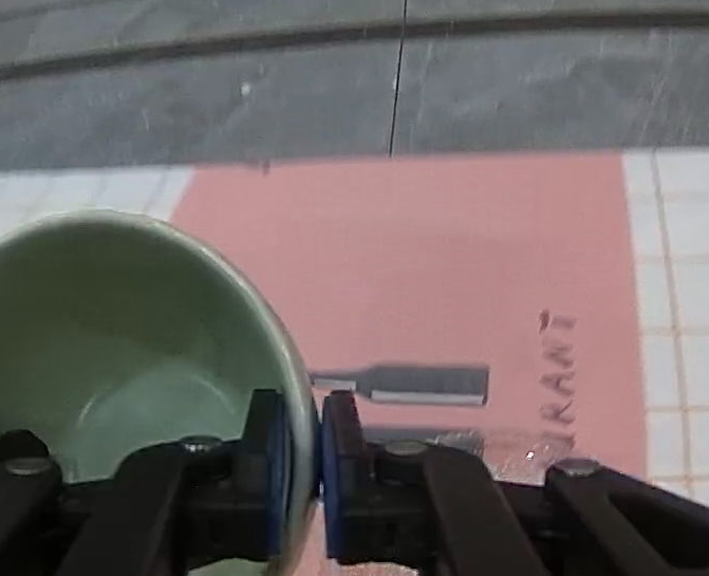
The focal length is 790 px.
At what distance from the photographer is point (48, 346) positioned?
163 millimetres

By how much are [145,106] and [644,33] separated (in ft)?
2.724

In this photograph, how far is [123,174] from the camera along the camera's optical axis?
554 mm

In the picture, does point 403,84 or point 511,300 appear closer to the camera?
point 511,300

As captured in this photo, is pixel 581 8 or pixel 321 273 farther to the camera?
pixel 581 8

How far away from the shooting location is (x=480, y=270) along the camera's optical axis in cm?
44.8

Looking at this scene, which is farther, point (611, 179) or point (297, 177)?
point (297, 177)

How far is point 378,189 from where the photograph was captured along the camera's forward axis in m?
0.500

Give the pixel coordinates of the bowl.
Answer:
[95,345]

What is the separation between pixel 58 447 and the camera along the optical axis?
0.554 feet

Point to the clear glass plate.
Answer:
[483, 450]

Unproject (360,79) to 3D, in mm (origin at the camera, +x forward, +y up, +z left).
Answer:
(1204, 323, -11)

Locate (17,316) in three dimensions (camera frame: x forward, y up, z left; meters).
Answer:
(0.157, -0.007, 0.071)

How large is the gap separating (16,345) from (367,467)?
9.3 centimetres

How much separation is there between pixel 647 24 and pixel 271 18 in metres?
0.655

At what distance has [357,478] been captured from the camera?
0.101 m

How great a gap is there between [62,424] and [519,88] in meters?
1.065

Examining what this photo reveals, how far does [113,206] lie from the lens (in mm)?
535

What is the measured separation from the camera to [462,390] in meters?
0.405
